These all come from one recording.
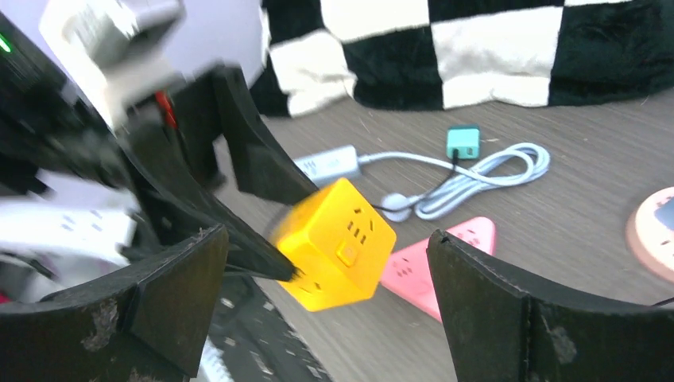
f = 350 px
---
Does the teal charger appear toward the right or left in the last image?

right

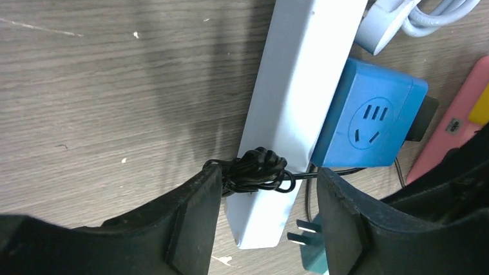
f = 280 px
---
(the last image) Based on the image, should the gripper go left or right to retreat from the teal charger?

left

